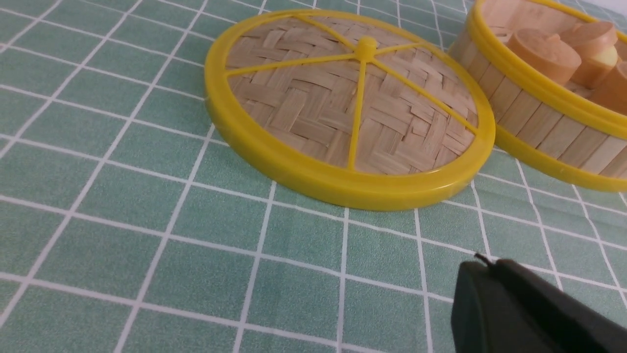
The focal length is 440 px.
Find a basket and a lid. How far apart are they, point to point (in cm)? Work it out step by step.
Basket: at (560, 133), depth: about 33.4 cm
Lid: at (355, 97), depth: about 29.2 cm
Gap in the image plane: about 15.8 cm
Depth gap = 33.4 - 29.2 = 4.2 cm
Total distance = sqrt(gap in the image plane^2 + depth gap^2) = sqrt(15.8^2 + 4.2^2) = 16.3 cm
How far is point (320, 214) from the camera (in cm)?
26.2
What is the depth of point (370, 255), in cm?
25.0
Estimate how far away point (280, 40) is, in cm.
32.7
